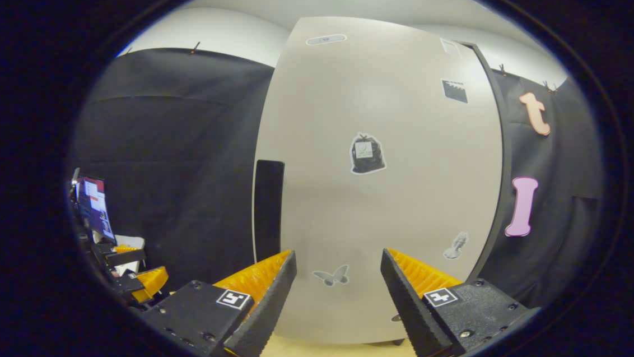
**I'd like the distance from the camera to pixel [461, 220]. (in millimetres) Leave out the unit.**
163

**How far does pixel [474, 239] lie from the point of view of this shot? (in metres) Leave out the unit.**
0.156

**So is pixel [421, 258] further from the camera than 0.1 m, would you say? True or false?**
True.

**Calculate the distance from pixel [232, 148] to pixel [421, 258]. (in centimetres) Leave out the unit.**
59.9

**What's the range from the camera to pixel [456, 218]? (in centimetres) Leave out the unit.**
16.5

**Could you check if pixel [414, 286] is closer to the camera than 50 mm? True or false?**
False.

